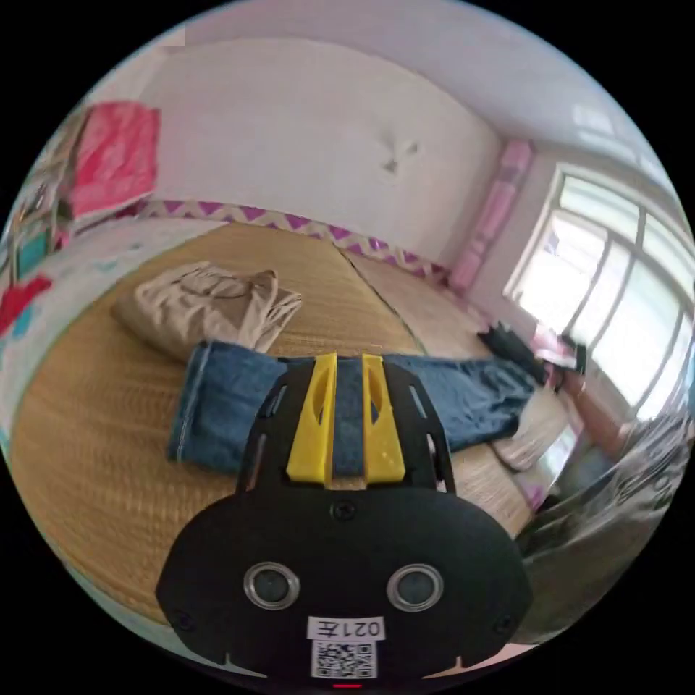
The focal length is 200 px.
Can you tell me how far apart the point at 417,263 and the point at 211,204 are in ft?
8.609

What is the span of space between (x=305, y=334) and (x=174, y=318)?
35.1cm

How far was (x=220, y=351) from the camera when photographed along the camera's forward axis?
32.8 cm

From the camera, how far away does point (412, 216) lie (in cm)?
217.9

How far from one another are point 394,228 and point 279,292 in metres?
2.235

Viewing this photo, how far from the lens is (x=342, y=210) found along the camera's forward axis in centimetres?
195.5

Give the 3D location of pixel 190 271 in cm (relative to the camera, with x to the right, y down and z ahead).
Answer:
(-49.5, -25.2, 48.0)

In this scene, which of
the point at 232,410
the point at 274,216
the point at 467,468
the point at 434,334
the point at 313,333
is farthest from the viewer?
the point at 274,216

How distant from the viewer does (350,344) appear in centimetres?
62.2

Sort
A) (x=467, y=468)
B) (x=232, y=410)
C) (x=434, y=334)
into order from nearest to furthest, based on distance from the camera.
1. (x=232, y=410)
2. (x=467, y=468)
3. (x=434, y=334)

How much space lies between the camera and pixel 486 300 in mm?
2362

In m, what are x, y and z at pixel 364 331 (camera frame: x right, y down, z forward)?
(0.048, -0.075, 0.716)

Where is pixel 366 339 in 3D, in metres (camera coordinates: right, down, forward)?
(0.053, -0.045, 0.681)

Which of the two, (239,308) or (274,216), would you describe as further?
(274,216)

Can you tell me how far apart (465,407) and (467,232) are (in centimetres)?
300.5

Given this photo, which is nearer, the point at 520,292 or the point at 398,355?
the point at 398,355

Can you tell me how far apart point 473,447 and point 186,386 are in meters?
0.667

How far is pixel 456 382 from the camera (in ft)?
2.112

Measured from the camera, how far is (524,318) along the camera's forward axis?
1.916m

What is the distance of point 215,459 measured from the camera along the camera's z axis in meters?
0.237

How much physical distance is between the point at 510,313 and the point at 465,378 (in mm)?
2190

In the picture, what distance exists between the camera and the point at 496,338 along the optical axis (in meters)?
1.148
